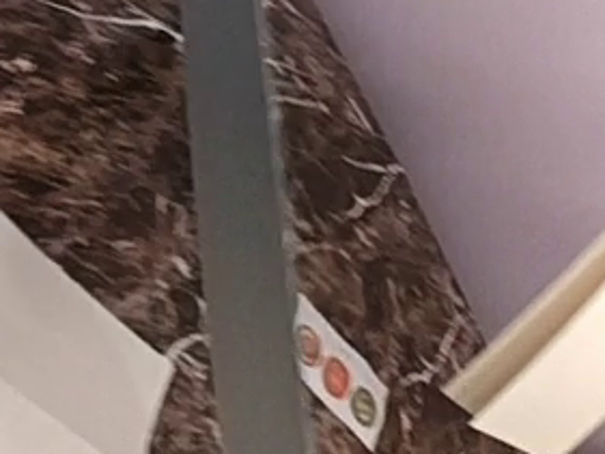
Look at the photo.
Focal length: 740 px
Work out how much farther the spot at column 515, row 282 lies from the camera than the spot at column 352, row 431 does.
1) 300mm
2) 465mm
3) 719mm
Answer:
1
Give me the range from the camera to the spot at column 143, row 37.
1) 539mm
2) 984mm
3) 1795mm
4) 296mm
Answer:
1
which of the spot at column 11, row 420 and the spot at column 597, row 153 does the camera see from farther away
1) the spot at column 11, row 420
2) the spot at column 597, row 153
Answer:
2
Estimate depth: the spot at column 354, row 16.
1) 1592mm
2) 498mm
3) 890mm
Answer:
3
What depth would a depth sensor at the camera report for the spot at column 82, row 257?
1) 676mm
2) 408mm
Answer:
2
